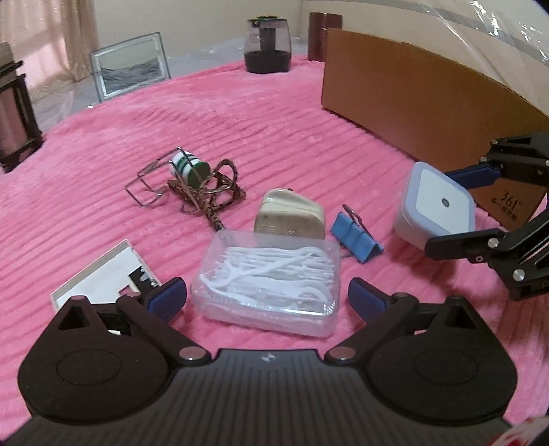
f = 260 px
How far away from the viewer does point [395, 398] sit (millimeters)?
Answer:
40
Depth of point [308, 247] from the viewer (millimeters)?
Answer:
159
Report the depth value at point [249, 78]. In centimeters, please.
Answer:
52.5
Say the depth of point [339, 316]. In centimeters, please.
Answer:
14.9
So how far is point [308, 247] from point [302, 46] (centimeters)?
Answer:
134.1
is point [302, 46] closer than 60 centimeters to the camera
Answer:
Nope
